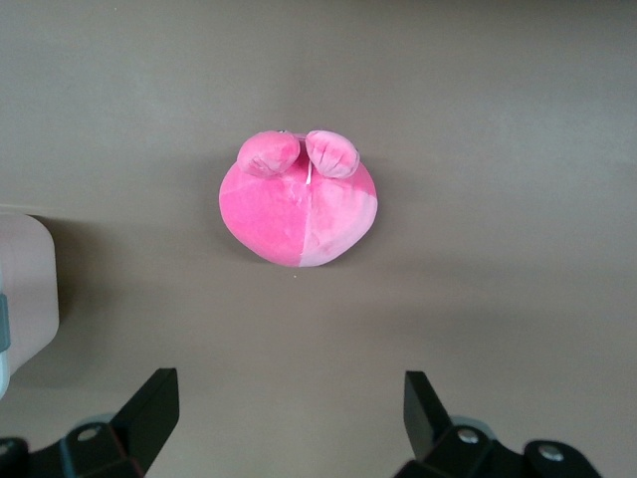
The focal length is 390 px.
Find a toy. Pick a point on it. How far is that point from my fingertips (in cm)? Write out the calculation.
Where the fingertips would meet: at (295, 380), depth ≈ 16.4 cm
Toy: at (297, 194), depth ≈ 38.8 cm
Forward = object depth - fingertip depth = 38.8 - 16.4 = 22.4 cm
Right of the fingertips ≈ -1.3 cm
Down from the fingertips ≈ -10.6 cm
Total distance = sqrt(forward^2 + right^2 + down^2) = sqrt(22.4^2 + (-1.3)^2 + (-10.6)^2) = 24.8 cm
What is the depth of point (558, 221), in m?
0.547
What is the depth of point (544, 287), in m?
0.564
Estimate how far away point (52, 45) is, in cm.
49.0
